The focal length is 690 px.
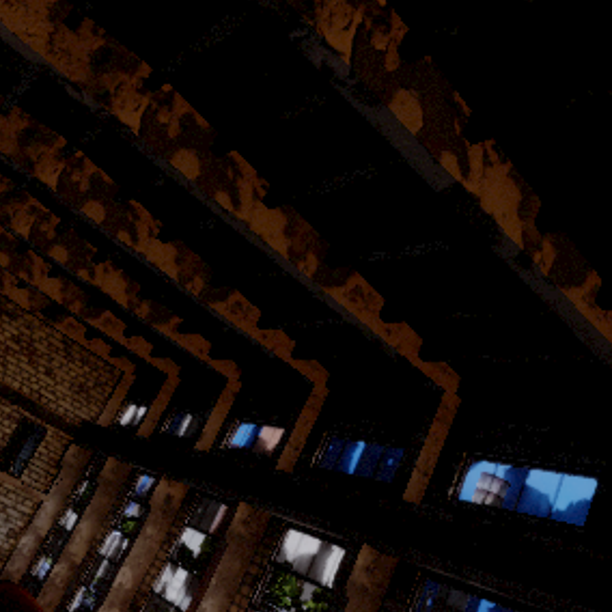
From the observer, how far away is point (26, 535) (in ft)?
85.7

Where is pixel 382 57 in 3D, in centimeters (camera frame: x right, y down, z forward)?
(83, -282, 802)

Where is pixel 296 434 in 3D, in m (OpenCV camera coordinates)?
(-0.32, 3.37, 17.99)

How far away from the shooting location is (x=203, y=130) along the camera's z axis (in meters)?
11.7

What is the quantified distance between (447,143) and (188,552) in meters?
62.7

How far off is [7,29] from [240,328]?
357 inches

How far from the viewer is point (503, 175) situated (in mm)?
9190

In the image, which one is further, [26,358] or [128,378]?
[128,378]

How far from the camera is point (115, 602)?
19.3 metres

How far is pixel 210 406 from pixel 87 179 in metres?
9.32

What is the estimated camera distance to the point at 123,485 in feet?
79.3

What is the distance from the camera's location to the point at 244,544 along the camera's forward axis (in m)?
16.8

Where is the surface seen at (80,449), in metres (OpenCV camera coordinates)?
(-9.38, 5.93, 27.66)

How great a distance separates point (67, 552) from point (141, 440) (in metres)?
4.67

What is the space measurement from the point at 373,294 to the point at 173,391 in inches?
548

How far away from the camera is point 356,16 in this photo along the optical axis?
7.82 m

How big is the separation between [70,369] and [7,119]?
15855 mm

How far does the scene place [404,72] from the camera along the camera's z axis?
821cm

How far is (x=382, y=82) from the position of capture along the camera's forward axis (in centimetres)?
800
